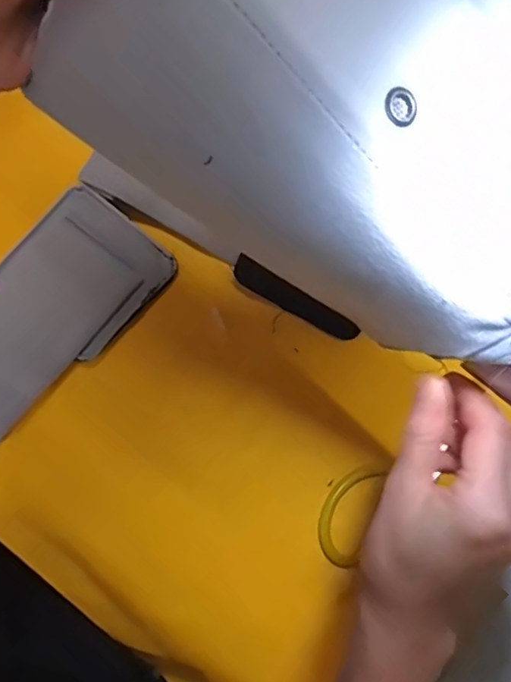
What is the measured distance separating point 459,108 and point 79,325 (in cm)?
36.6

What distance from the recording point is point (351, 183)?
21.8 centimetres

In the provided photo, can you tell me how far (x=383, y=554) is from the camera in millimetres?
277

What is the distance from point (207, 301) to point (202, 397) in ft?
0.286

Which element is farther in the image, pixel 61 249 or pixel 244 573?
pixel 61 249

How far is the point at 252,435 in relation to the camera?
0.498m

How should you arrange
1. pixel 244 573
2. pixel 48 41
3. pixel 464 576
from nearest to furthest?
1. pixel 48 41
2. pixel 464 576
3. pixel 244 573

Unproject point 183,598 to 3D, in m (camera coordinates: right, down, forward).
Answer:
(-0.061, 0.218, 0.459)

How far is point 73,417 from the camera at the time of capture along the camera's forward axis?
0.491 m

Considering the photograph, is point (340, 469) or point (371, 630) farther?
point (340, 469)

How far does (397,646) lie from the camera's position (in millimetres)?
273

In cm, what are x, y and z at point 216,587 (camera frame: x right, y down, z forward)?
(-3.3, 20.8, 46.0)

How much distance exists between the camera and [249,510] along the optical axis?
0.480 metres

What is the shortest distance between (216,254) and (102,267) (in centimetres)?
10.3

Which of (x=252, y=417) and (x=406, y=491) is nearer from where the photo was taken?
(x=406, y=491)

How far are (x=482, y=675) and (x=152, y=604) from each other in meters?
0.257

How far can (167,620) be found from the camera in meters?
0.453

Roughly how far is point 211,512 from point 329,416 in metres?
0.134

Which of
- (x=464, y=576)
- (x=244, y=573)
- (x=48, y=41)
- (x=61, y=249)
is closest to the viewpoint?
(x=48, y=41)

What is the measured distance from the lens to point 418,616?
268 mm

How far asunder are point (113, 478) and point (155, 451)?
4.4 centimetres

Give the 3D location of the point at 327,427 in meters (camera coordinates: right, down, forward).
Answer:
(0.063, 0.076, 0.486)

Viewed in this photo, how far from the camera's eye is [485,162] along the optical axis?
0.232 meters
